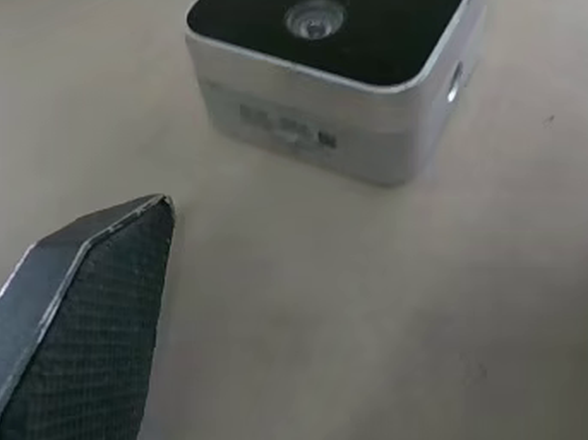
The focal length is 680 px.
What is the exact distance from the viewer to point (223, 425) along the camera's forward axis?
0.091m

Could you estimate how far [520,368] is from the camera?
0.091 metres

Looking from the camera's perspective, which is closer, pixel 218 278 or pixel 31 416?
pixel 31 416

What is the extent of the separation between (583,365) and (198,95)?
0.081 meters

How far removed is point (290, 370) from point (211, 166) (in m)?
0.040

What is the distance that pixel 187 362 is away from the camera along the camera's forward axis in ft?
0.317

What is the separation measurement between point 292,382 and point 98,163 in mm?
54

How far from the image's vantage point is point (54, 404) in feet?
0.217

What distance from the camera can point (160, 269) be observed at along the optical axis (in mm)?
103

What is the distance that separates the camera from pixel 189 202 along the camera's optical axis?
0.114 metres

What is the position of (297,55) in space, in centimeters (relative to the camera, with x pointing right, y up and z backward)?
(0.1, 2.5, -10.0)

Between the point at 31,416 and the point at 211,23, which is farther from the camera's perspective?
the point at 211,23

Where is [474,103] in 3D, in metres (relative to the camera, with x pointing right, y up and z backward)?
(0.032, 0.021, -0.119)

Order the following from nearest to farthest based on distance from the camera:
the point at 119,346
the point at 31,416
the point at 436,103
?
the point at 31,416 → the point at 119,346 → the point at 436,103

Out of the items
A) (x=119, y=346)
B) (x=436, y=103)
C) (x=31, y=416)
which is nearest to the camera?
(x=31, y=416)

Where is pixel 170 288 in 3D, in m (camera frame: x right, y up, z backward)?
(-0.018, -0.010, -0.104)

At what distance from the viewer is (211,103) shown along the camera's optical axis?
4.57 inches

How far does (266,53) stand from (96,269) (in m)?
0.042

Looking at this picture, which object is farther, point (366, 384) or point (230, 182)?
point (230, 182)

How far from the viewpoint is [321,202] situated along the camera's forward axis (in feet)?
0.365

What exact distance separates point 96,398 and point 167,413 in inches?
0.72

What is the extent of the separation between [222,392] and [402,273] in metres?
0.031

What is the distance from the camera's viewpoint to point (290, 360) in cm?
9.5
